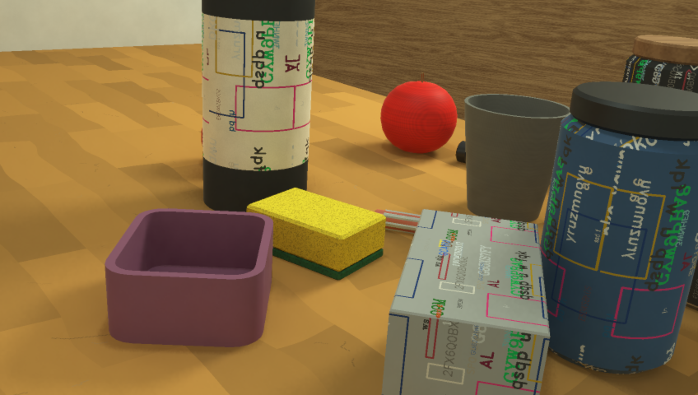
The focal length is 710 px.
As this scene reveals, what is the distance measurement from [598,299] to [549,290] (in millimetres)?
30

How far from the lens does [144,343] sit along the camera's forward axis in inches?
15.23

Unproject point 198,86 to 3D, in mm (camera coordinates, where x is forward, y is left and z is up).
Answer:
(1031, 219, 161)

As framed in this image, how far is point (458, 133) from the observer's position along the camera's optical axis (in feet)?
2.85

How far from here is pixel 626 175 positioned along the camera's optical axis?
13.68 inches

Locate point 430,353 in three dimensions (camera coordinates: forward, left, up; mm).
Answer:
(291, -33, -64)

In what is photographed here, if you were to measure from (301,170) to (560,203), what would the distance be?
0.25m

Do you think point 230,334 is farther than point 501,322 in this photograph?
Yes

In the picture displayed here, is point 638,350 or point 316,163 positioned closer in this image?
point 638,350

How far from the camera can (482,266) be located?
13.11 inches

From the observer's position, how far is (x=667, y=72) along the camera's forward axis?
56.8 cm

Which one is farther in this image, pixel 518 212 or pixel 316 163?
pixel 316 163

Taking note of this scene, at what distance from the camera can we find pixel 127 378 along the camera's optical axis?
1.168ft

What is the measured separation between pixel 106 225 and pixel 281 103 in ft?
0.53

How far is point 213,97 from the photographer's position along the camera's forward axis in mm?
547

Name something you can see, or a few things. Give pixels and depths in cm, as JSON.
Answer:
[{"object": "tray", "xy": [191, 295], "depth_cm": 37.8}, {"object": "jar", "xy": [621, 225], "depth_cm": 35.5}, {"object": "cup", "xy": [509, 154], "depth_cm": 56.5}, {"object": "sponge", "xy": [323, 232], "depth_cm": 47.0}]

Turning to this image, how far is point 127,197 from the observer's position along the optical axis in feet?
1.95

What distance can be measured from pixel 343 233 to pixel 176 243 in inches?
4.36
